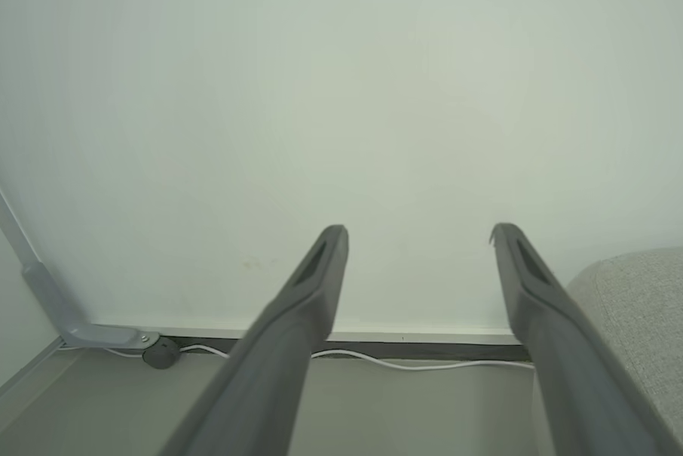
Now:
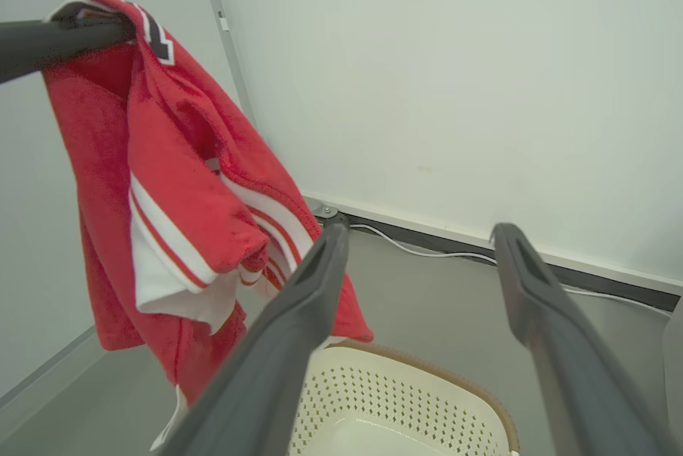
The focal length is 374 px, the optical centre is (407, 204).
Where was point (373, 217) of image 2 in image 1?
[208, 334]
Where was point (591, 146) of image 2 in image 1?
[412, 210]
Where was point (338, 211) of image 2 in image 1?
[161, 336]
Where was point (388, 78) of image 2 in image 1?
[177, 173]
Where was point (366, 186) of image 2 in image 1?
[190, 299]
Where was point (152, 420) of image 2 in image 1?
out of view
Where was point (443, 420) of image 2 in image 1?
out of view
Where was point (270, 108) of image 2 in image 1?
[47, 228]
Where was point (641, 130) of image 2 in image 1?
[453, 186]
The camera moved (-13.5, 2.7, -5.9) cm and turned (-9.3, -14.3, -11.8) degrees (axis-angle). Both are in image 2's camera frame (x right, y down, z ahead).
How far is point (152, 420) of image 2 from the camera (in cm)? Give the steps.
In image 1: out of view, so can't triangulate
Estimated depth ~ 51.1 cm
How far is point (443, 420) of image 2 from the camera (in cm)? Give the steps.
In image 1: out of view, so can't triangulate
Estimated depth ~ 45.5 cm
